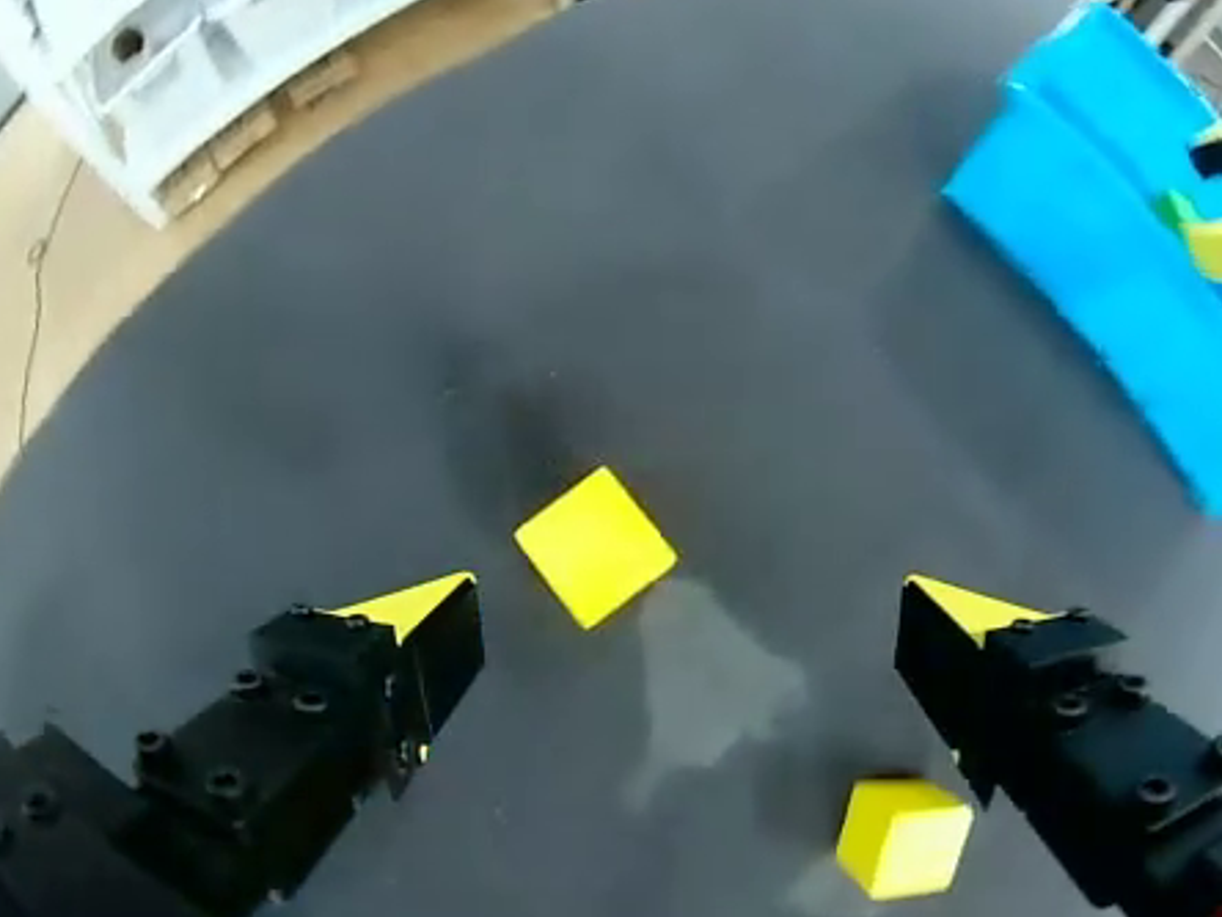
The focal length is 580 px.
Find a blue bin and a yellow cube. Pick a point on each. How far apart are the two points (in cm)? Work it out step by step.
Blue bin: at (1105, 251), depth ≈ 17.9 cm
Yellow cube: at (595, 546), depth ≈ 14.0 cm
Gap across the image ≈ 20.6 cm
Depth gap = 17.9 - 14.0 = 3.9 cm
Total distance = sqrt(gap across the image^2 + depth gap^2) = sqrt(20.6^2 + 3.9^2) = 21.0 cm
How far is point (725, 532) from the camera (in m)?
0.17
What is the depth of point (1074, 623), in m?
0.08
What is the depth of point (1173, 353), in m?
0.17
